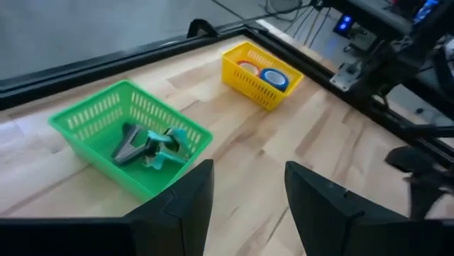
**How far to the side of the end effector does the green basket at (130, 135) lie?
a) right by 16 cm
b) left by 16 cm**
b

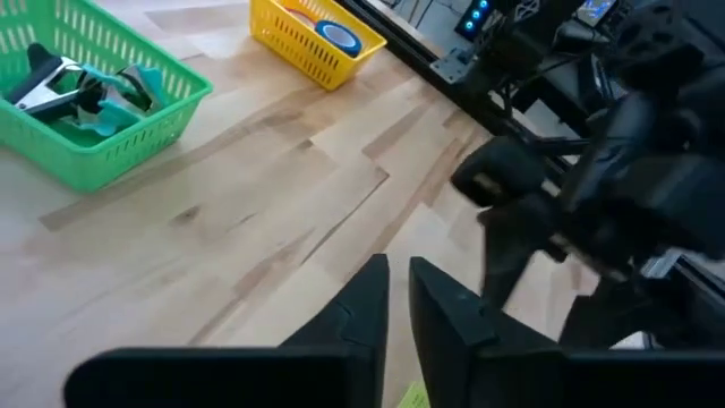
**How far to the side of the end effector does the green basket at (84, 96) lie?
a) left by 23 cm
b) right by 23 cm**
a

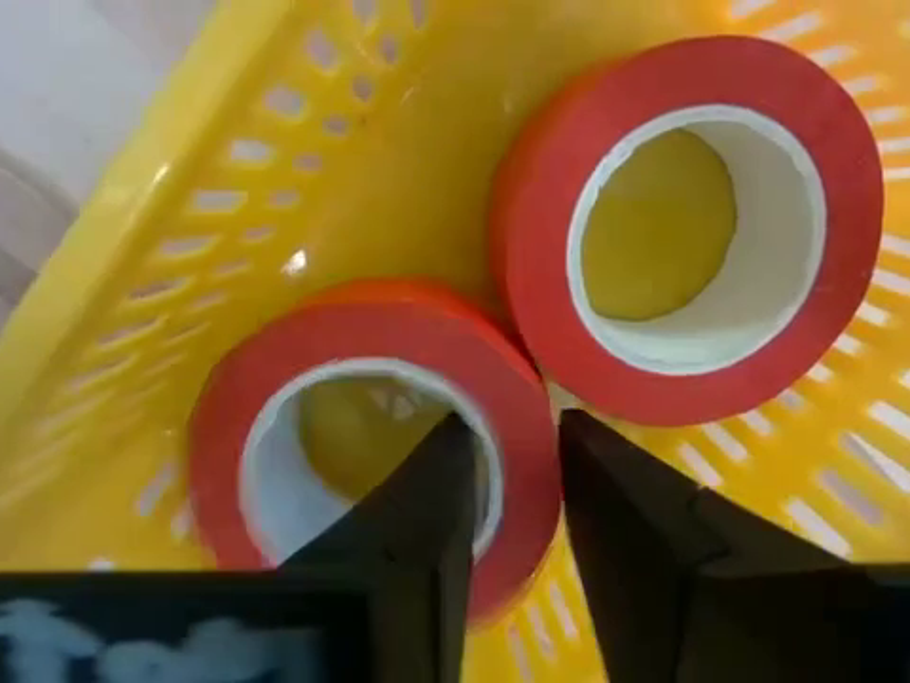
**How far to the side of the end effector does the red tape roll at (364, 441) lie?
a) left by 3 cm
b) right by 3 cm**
a

